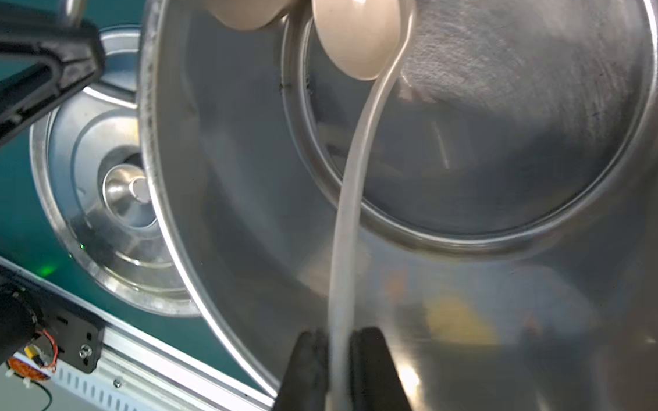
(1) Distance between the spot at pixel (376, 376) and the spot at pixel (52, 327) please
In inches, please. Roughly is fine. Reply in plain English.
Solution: The Euclidean distance from the spot at pixel (376, 376) to the spot at pixel (52, 327) measures 20 inches.
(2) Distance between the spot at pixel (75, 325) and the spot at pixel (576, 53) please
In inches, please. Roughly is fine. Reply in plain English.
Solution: The Euclidean distance from the spot at pixel (75, 325) to the spot at pixel (576, 53) measures 21 inches.
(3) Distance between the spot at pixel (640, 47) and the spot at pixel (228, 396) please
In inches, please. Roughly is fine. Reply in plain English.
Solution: The Euclidean distance from the spot at pixel (640, 47) to the spot at pixel (228, 396) measures 18 inches.
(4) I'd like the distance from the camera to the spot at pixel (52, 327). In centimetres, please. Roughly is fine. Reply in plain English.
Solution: From the lens, the spot at pixel (52, 327) is about 46 centimetres away.
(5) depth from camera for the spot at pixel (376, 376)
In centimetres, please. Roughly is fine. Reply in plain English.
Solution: Relative to the camera, the spot at pixel (376, 376) sits at a depth of 8 centimetres.
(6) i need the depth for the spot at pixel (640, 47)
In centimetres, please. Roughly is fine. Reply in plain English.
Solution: In this image, the depth of the spot at pixel (640, 47) is roughly 24 centimetres.
